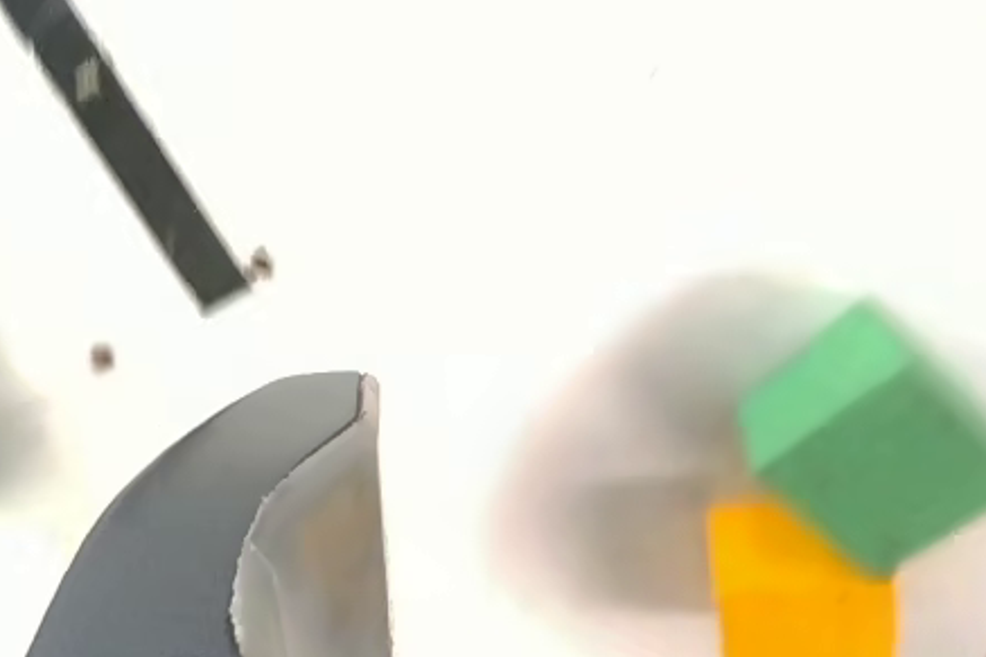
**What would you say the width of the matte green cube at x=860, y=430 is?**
5.3 centimeters.

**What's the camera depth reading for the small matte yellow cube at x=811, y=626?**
21.3 centimeters.

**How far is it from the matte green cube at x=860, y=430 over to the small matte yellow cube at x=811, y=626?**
5.3 centimeters.

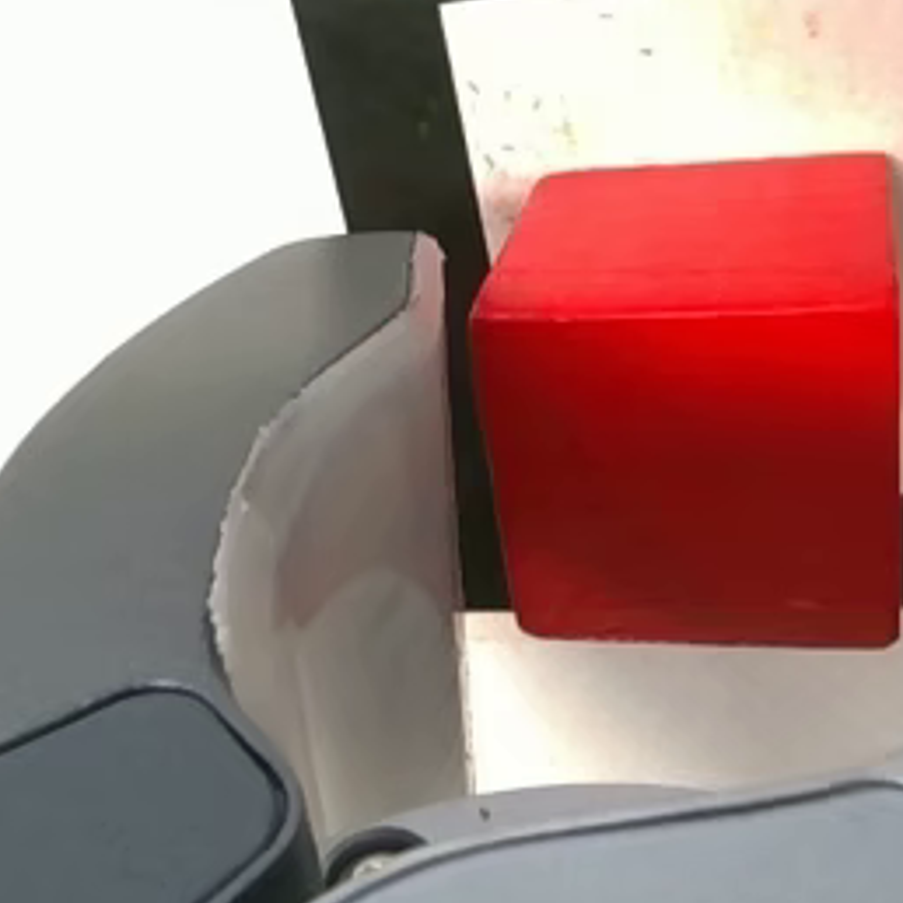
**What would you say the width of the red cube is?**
3.9 centimeters.

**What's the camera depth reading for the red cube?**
12.4 centimeters.

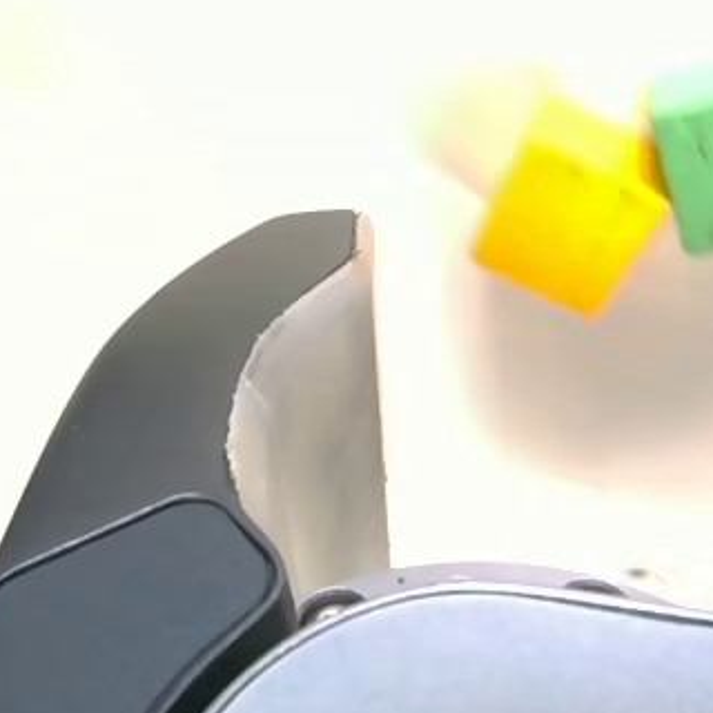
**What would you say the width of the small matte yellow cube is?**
4.1 centimeters.

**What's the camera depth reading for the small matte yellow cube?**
22.9 centimeters.

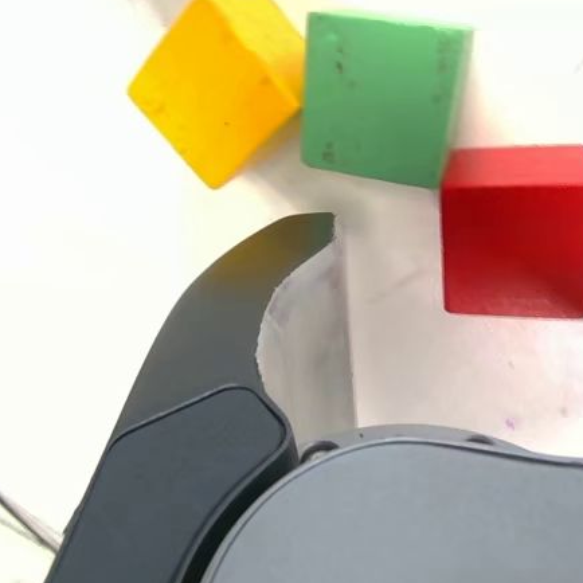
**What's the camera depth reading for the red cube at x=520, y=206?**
13.5 centimeters.

